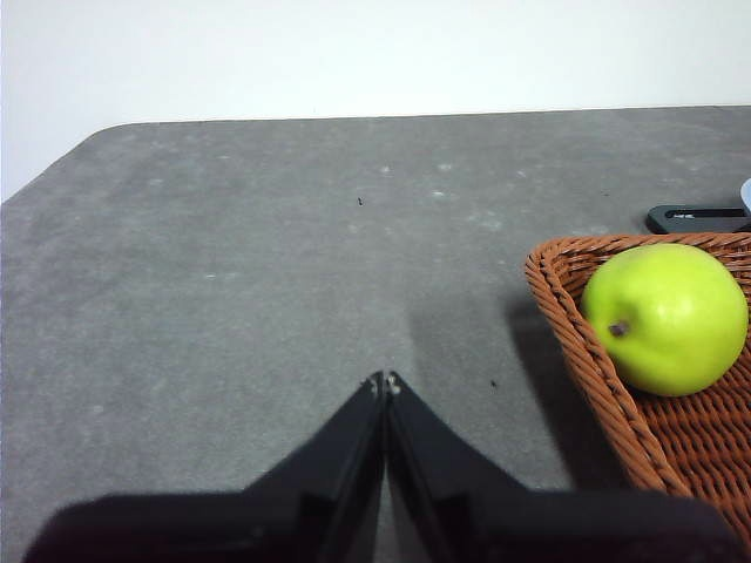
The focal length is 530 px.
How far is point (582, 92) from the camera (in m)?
0.75
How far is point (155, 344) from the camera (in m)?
0.33
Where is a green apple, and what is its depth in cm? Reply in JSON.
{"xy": [664, 317], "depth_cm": 23.0}
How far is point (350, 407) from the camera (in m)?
0.11
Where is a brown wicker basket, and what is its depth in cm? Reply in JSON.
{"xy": [609, 387], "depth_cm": 20.5}
